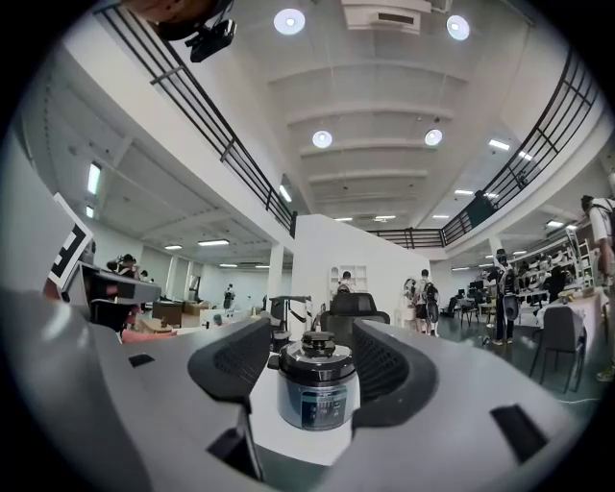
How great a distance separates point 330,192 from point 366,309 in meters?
6.880

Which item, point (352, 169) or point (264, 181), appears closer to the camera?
point (264, 181)

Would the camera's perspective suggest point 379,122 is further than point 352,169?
No

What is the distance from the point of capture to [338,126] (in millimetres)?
4142

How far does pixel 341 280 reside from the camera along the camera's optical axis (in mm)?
3755

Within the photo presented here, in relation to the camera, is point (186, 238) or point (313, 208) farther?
point (313, 208)

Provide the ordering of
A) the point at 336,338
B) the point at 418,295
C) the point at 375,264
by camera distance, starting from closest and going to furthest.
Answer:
the point at 336,338 → the point at 418,295 → the point at 375,264

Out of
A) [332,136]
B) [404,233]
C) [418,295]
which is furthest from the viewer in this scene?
[404,233]

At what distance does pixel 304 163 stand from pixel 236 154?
3.901 metres

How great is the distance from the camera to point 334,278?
3.841 meters

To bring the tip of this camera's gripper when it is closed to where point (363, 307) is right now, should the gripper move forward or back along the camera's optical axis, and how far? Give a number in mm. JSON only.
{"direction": "forward", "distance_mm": 918}

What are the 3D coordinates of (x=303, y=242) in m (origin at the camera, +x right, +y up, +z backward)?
(-0.272, 0.198, -4.592)

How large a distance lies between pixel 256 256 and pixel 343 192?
16.914 ft

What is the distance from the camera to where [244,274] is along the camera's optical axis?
6741 millimetres

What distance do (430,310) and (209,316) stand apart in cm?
621.7

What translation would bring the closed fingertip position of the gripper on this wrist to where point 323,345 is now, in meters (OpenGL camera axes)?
(0.042, -0.239, -0.287)

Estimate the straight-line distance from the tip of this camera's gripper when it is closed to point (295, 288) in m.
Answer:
4.210

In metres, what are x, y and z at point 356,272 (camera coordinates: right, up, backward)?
(1.188, -0.632, -3.796)

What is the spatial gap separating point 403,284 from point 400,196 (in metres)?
5.406

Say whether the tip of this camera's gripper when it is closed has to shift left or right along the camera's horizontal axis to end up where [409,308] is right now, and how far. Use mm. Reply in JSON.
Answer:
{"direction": "right", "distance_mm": 2398}

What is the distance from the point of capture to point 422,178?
18.066ft

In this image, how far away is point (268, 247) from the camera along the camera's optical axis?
4.433 meters

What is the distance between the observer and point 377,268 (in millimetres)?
3764

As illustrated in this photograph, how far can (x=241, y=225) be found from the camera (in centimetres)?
340.9

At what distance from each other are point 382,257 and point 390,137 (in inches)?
178.76

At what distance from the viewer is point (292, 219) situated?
5.051 meters

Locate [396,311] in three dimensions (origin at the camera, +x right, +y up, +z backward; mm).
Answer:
(2141, -1594, -3223)
